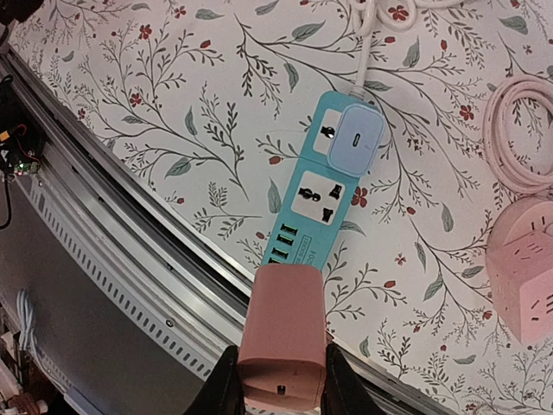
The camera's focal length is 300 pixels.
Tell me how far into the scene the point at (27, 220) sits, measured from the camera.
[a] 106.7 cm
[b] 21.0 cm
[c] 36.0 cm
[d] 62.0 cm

[c] 36.0 cm

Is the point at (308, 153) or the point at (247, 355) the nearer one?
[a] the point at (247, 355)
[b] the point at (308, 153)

[a] the point at (247, 355)

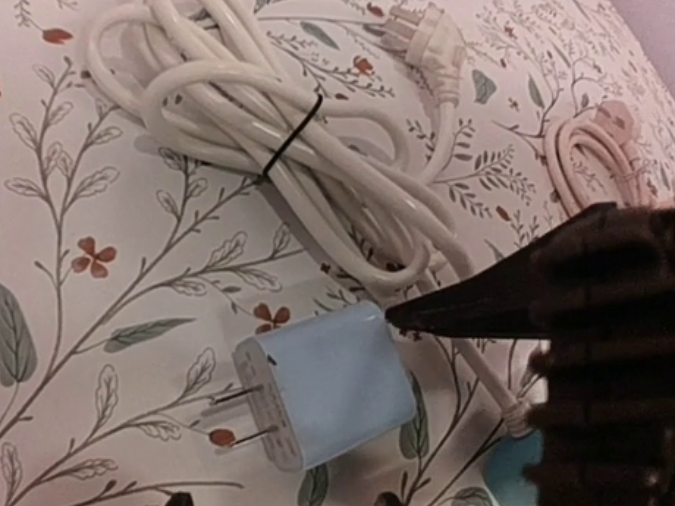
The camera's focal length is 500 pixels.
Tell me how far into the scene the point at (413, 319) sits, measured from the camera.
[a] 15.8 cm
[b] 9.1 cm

[a] 15.8 cm

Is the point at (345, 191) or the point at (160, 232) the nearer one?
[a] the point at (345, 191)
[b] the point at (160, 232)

[b] the point at (160, 232)

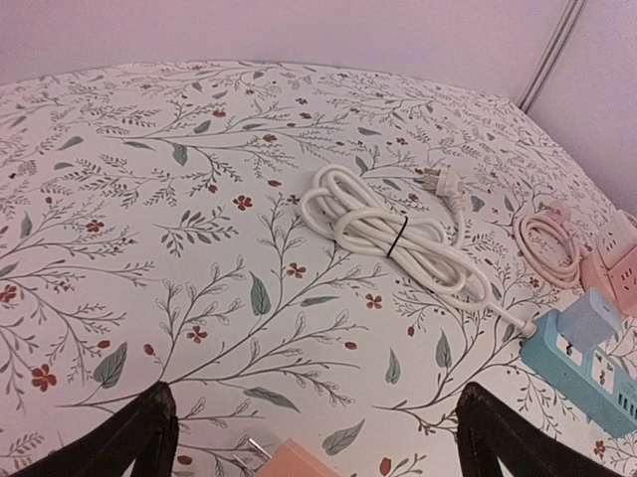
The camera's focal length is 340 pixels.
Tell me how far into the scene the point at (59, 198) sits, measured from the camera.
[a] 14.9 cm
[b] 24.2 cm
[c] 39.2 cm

[b] 24.2 cm

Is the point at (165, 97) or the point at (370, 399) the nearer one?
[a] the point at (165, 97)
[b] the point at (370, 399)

[b] the point at (370, 399)

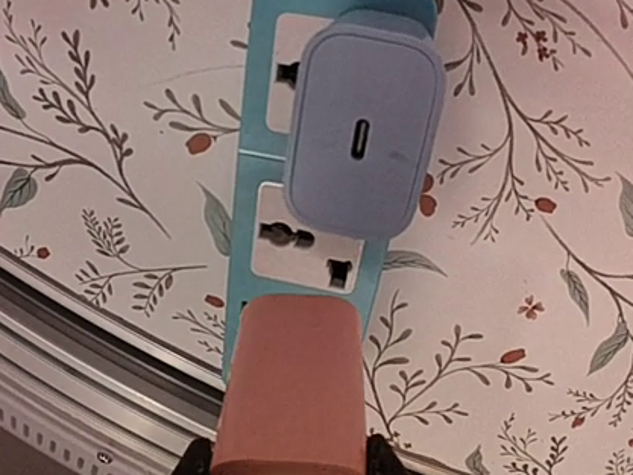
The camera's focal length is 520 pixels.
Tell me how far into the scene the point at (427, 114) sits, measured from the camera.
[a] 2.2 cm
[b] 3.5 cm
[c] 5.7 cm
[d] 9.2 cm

[d] 9.2 cm

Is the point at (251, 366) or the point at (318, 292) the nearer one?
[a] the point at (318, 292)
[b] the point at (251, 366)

[b] the point at (251, 366)

